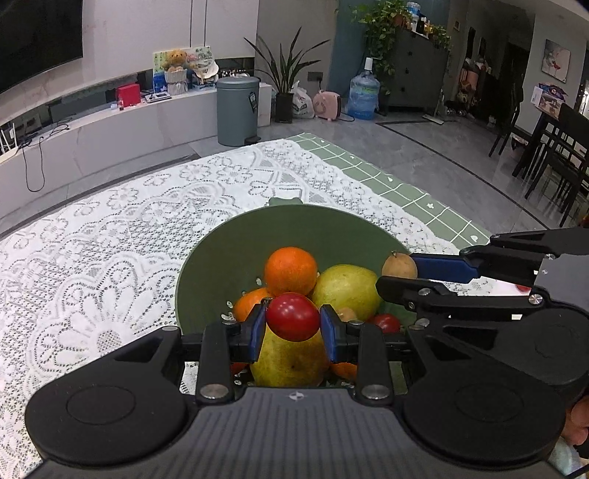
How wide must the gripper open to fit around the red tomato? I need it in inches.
1.2 in
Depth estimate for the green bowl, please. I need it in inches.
9.9 in
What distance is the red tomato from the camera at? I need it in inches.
5.5 in
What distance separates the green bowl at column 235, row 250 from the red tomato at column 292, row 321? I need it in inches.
5.0 in
